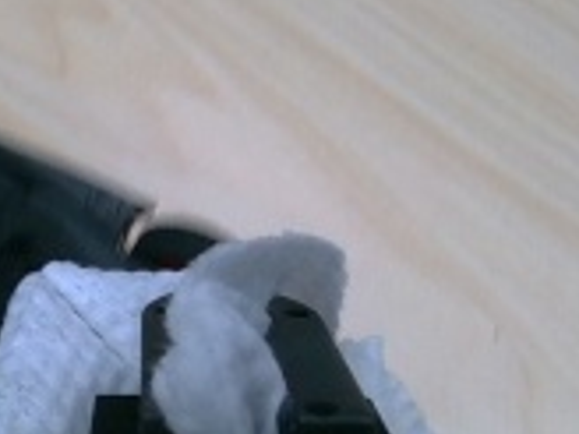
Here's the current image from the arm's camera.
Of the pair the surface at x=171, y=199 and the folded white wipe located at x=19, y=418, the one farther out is the surface at x=171, y=199.
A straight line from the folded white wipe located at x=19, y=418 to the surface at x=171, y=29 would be 13.7 cm long.
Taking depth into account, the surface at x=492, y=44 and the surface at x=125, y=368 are 15.3 cm apart.
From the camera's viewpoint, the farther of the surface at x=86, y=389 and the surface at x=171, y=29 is the surface at x=171, y=29.
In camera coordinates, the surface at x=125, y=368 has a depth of 8.6 cm.
